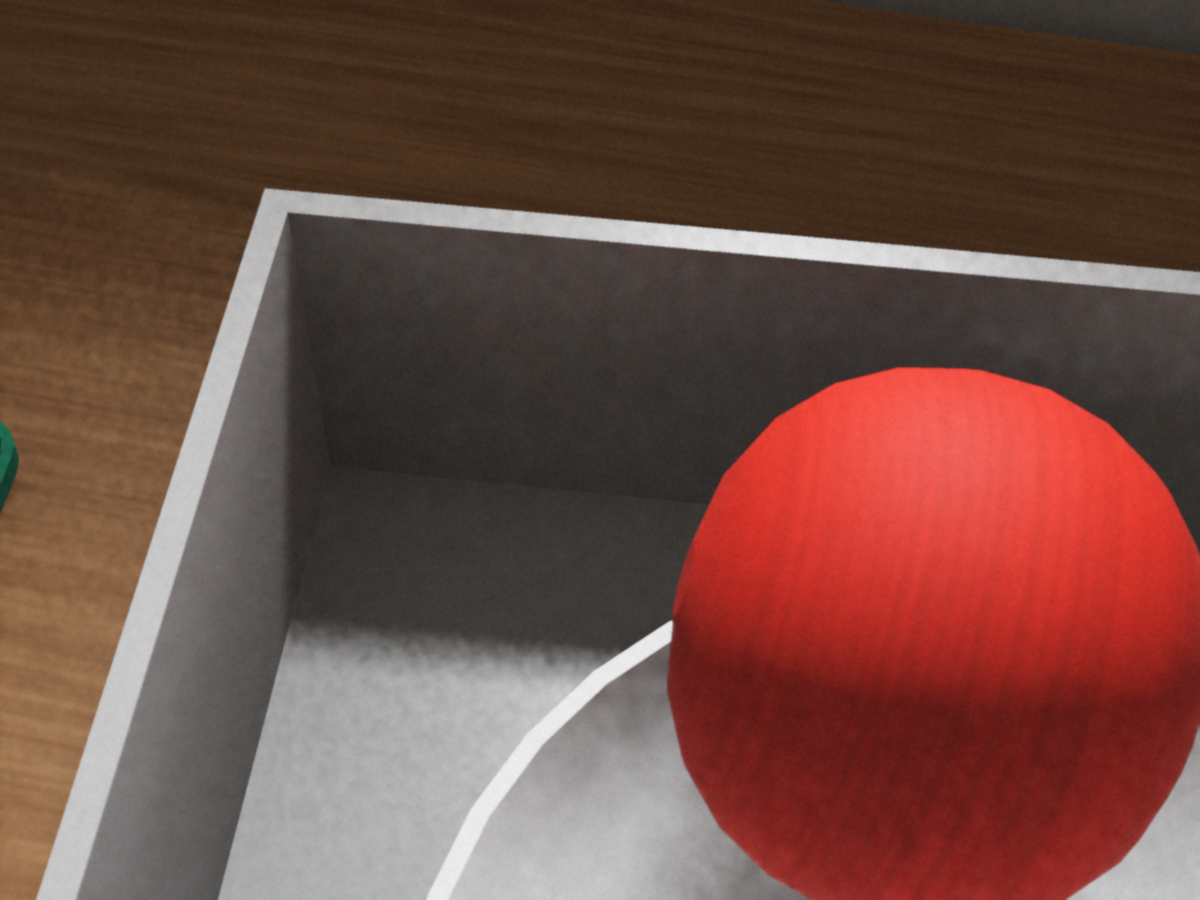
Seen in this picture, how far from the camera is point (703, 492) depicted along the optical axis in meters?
0.389

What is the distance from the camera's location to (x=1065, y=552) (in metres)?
0.253

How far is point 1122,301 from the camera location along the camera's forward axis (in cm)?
33.3

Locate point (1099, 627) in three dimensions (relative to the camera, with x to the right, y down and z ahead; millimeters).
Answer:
(64, 23, 252)

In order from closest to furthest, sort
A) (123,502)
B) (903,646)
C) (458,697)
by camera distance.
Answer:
1. (903,646)
2. (458,697)
3. (123,502)

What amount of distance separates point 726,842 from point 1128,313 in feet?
0.369

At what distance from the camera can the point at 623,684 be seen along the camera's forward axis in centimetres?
31.7

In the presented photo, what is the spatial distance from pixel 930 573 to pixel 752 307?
0.104 meters

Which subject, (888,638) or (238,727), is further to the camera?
(238,727)

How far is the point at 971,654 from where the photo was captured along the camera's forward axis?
0.248 meters

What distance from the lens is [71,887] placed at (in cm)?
26.3

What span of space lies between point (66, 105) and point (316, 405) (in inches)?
5.34

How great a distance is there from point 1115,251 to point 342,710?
202 mm

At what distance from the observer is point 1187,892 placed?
32.9 centimetres

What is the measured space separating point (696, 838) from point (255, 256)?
123mm

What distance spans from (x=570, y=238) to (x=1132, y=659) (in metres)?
0.128

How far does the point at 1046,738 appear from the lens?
0.250 m

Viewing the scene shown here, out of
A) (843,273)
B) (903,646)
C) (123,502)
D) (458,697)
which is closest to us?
(903,646)

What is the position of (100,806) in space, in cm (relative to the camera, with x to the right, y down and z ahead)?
(-6.8, 4.9, 27.1)

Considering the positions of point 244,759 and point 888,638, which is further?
point 244,759

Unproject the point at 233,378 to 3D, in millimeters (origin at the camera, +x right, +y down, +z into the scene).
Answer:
(-59, -12, 318)

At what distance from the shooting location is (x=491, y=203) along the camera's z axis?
0.448 metres

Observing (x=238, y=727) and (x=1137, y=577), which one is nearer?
(x=1137, y=577)
